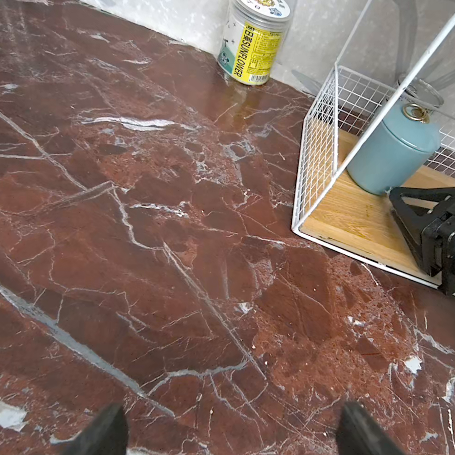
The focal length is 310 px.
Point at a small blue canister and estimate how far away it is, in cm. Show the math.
Location: (401, 143)
Edges: (375, 129), (415, 170)
Apparent span = sqrt((415 - 375)**2 + (170 - 129)**2) = 57 px
Real span ~ 6.3 cm
Depth = focal length * real span / apparent span = 310 * 6.3 / 57 = 34.3 cm
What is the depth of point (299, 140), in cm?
42.3
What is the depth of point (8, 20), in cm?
37.4
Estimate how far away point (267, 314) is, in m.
0.281
